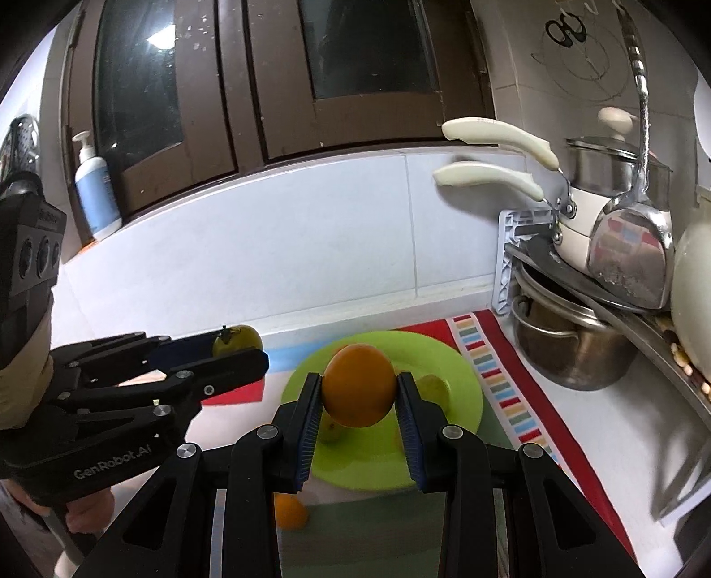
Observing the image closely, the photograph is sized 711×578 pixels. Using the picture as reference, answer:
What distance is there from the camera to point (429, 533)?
151mm

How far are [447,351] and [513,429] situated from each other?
5.09 inches

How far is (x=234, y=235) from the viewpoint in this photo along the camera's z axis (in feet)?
1.048

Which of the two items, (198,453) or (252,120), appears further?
(252,120)

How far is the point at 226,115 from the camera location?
307 millimetres

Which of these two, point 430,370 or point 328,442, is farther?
point 430,370

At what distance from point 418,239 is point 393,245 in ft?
0.113

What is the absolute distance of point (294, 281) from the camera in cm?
36.0

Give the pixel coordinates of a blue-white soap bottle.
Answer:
[97, 194]

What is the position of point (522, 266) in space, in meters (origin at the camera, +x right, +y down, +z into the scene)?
(0.200, -0.029, 0.288)

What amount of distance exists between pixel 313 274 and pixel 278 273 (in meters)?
0.046

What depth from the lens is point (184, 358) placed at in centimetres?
13.5

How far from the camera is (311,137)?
33.7 centimetres

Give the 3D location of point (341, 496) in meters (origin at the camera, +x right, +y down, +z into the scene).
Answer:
(-0.014, 0.185, 0.196)

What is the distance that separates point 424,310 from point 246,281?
0.817 ft

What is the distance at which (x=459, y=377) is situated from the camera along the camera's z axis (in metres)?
0.283

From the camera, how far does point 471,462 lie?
0.059 meters

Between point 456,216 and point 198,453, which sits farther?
point 456,216
